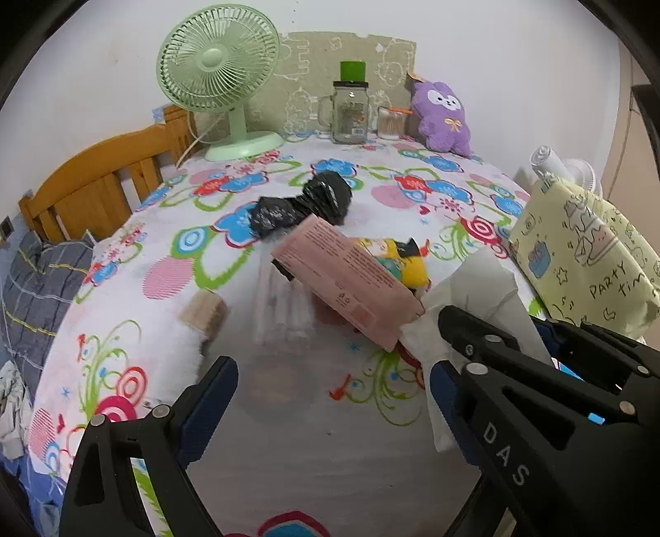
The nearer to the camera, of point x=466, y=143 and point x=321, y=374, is point x=321, y=374.
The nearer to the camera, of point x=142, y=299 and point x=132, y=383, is point x=132, y=383.
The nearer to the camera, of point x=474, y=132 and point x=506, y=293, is point x=506, y=293.
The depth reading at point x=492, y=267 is 10.9 centimeters.
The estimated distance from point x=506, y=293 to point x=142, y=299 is 26.0 centimeters.
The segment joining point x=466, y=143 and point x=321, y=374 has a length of 59.1 centimeters.
